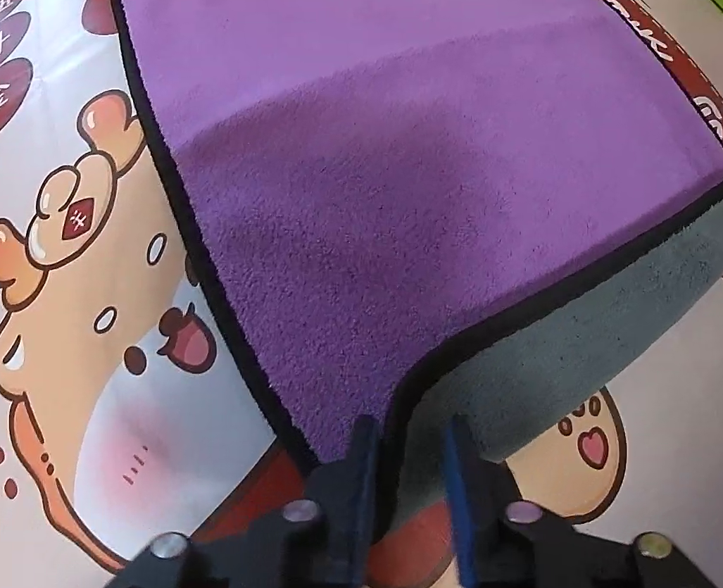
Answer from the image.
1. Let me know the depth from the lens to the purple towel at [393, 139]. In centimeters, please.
It's roughly 16.1 cm from the lens.
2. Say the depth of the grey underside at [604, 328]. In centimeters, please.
Depth: 14.5 cm.
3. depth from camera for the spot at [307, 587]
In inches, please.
It's roughly 2.6 in from the lens.
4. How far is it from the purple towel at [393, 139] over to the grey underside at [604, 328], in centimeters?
I'd say 10.9 cm.
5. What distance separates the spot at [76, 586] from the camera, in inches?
Depth: 4.4 in.
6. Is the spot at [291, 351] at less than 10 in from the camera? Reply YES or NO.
YES.
